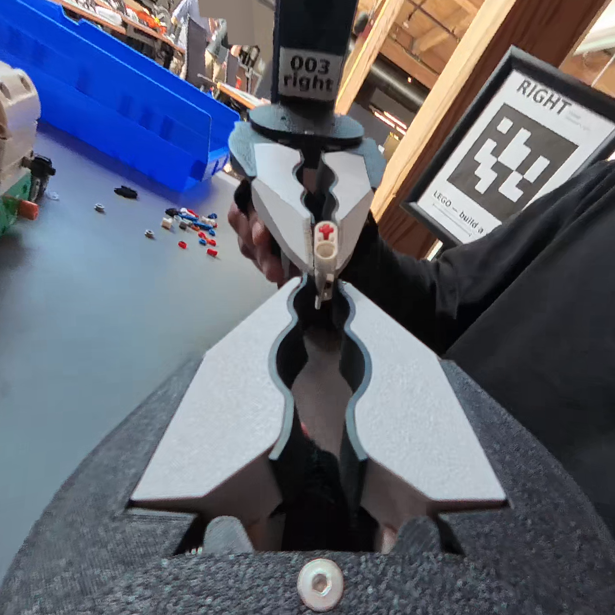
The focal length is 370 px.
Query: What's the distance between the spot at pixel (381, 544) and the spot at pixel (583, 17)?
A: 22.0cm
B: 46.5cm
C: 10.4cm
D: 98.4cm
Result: D
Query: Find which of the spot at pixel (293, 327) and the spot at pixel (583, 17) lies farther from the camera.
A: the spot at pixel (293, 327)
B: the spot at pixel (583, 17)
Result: B
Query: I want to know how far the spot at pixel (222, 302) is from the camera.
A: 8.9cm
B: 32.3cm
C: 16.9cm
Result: B
